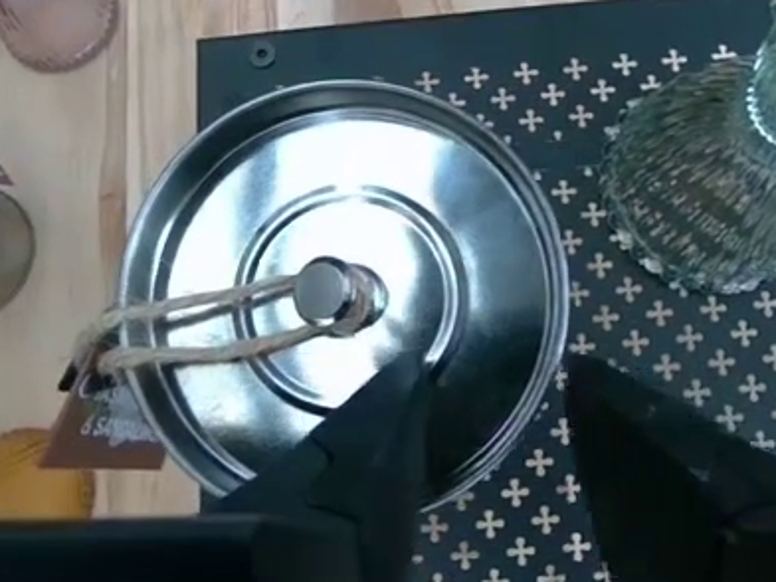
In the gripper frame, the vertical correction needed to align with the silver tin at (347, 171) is 3.2 centimeters up.
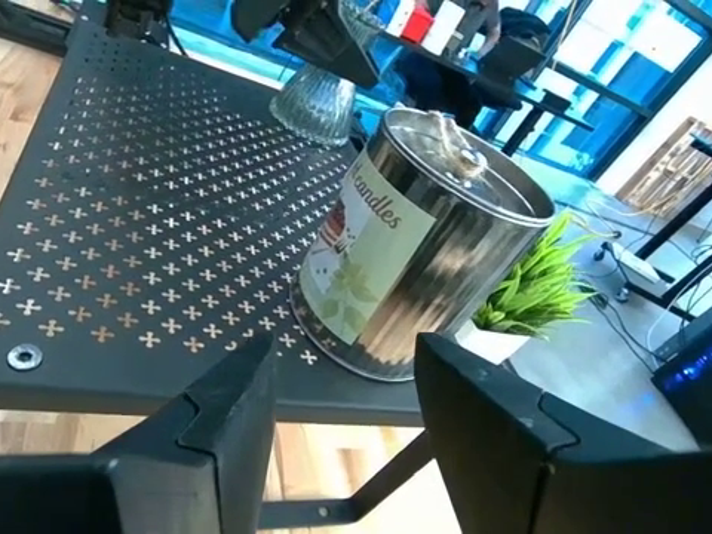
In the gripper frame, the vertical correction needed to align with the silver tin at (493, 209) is 1.8 centimeters up.
